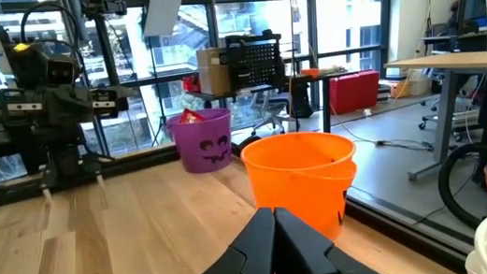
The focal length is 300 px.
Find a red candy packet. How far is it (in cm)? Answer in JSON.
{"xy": [192, 117], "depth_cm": 69.5}
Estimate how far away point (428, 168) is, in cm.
244.1
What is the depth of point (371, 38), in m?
4.747
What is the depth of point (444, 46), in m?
3.201
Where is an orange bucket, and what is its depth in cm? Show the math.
Pixel: (317, 180)
Edge pixels: (244, 163), (345, 190)
Size in the image = sqrt((345 - 244)^2 + (190 - 163)^2) = 105 px
Physical size ≈ 12.2 cm
Depth = focal length * physical size / size in the image = 300 * 12.2 / 105 = 34.9 cm
